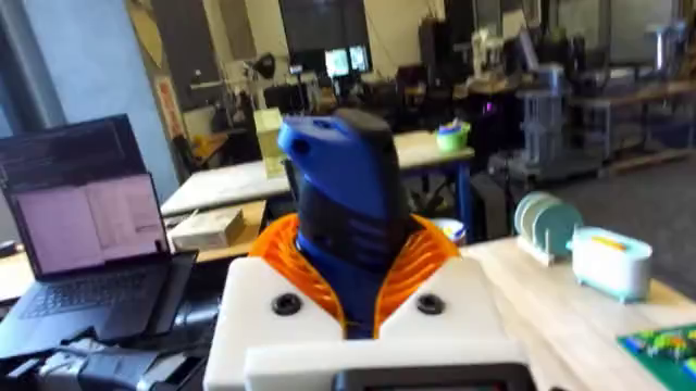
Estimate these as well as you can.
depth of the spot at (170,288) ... 0.93 m
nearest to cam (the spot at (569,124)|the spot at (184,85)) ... the spot at (569,124)
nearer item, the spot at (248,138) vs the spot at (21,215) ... the spot at (21,215)
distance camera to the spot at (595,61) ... 2.55 m
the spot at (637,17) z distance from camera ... 2.49 m
